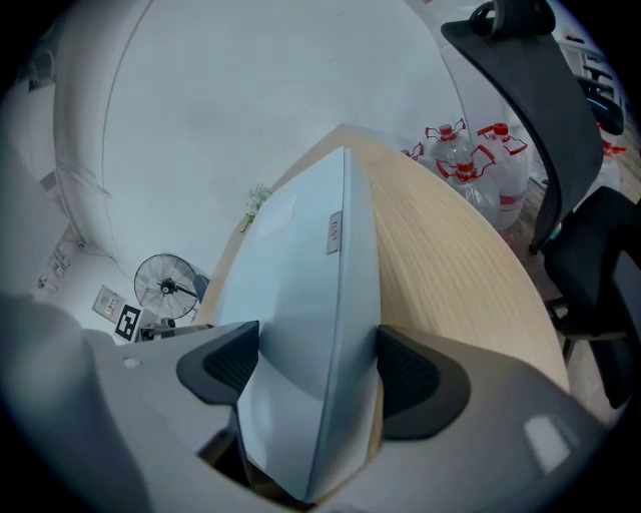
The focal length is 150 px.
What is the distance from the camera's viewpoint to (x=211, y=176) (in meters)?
0.73

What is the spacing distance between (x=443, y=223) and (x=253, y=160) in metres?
0.86

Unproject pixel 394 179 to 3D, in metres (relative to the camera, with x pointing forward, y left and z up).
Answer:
(0.193, -0.112, 0.106)

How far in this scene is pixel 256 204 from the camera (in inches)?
20.78

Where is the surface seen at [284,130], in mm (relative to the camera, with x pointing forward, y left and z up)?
(595, 148, 577)

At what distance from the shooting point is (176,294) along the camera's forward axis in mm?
1393

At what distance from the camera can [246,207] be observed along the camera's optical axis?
534 mm

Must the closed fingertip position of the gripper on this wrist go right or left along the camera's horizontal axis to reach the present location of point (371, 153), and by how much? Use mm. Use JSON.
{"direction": "right", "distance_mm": 119}

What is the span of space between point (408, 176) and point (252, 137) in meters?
0.77

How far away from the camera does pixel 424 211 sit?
141 millimetres

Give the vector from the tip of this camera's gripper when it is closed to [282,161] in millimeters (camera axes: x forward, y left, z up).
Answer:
(603, 167, 527)

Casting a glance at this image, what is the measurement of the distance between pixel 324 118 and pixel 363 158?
1.648ft

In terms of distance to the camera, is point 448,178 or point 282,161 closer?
point 448,178

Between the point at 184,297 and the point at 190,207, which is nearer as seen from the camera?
the point at 190,207

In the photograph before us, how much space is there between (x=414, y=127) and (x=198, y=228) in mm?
1544

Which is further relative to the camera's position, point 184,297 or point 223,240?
point 184,297

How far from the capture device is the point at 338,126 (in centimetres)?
56.8

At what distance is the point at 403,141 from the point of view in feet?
2.00

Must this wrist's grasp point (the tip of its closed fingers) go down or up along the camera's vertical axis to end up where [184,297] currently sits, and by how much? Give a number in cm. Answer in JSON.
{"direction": "down", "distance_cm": 47.9}

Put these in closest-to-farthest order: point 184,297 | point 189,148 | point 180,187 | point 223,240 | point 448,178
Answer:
point 448,178 < point 189,148 < point 180,187 < point 223,240 < point 184,297

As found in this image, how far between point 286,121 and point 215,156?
0.42 meters

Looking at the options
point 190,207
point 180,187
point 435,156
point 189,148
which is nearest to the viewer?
point 435,156

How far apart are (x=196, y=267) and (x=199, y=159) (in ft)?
3.89

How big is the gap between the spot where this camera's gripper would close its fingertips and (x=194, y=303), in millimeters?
2165

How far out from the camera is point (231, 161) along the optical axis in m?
0.69

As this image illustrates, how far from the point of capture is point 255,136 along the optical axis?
23.75 inches

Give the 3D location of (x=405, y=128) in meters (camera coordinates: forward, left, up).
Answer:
(0.559, -0.435, 0.612)
